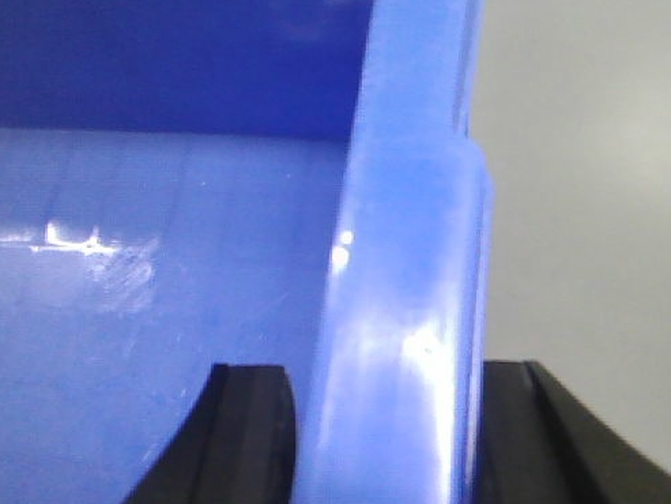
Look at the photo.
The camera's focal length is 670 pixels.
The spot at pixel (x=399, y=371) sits 9.1 centimeters from the camera.
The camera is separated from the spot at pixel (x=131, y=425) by 28.0 centimeters.
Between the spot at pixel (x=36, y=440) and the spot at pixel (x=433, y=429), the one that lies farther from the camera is the spot at pixel (x=36, y=440).
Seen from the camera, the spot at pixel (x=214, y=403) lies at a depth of 10.2 centimeters.
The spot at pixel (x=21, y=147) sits 34.0 centimeters from the camera.
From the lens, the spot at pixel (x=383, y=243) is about 9.9 centimeters away.
